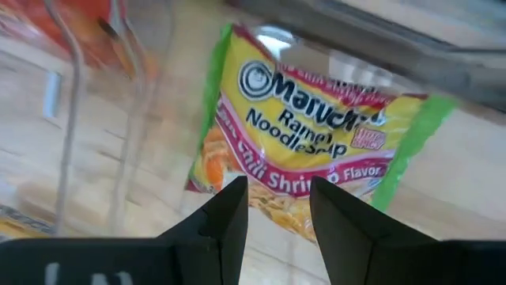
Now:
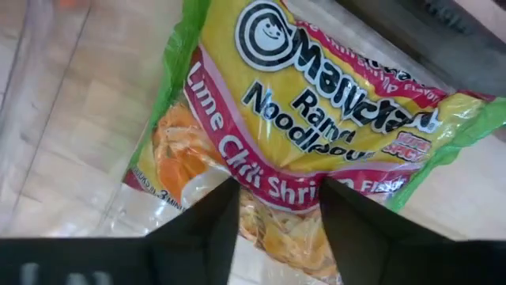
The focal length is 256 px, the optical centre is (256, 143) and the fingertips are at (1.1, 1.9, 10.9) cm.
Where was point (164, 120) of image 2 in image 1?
[206, 139]
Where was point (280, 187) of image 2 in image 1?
[280, 180]
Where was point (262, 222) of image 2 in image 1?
[267, 205]
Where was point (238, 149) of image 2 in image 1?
[247, 152]
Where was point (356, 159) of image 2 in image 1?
[336, 155]
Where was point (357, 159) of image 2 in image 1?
[337, 155]
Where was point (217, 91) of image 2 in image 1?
[231, 116]
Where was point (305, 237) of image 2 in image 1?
[301, 211]
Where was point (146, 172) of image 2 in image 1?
[198, 173]
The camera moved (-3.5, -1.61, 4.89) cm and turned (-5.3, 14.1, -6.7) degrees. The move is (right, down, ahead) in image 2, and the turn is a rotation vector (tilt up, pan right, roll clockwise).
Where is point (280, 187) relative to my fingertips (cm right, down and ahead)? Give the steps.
Match in image 1: (280, 180)
Lens distortion: small
With the camera's turn undone = (280, 180) rotated by (5.3, -14.1, 6.7) degrees = (214, 155)
Disparity in x = 214 - 280 = -66 px
Pixels from centre = 214 - 256 = -42 px
Depth = (focal length * move right - pixels from centre * move ahead) / disparity = (256 * (-3.5) - (-42) * 4.89) / (-66) = (-896 - (-205.38)) / (-66) = -690.62 / (-66) = 10.5 cm
Right of the camera = (x - centre x) * depth / focal length = (280 - 256) * 10.5 / 256 = 1.0 cm
Down from the camera = (y - centre y) * depth / focal length = (187 - 143) * 10.5 / 256 = 1.8 cm
Offset = (right, down, depth) - fingertips = (1.0, 1.8, 10.5) - (1.1, 1.9, 10.9) = (-0.1, -0.1, -0.4) cm
Would the fingertips close on that exact spot? yes
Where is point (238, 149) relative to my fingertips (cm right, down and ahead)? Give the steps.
Match in image 1: (247, 152)
Lens distortion: small
With the camera's turn undone = (247, 152) rotated by (5.3, -14.1, 6.7) degrees = (182, 123)
Disparity in x = 182 - 238 = -56 px
Pixels from centre = 182 - 256 = -74 px
Depth = (focal length * move right - pixels from centre * move ahead) / disparity = (256 * (-3.5) - (-74) * 4.89) / (-56) = (-896 - (-361.86)) / (-56) = -534.14 / (-56) = 9.5 cm
Right of the camera = (x - centre x) * depth / focal length = (238 - 256) * 9.5 / 256 = -0.7 cm
Down from the camera = (y - centre y) * depth / focal length = (149 - 143) * 9.5 / 256 = 0.2 cm
Offset = (right, down, depth) - fingertips = (-0.7, 0.2, 9.5) - (1.1, 1.9, 10.9) = (-1.8, -1.7, -1.4) cm
Would the fingertips close on that exact spot? no
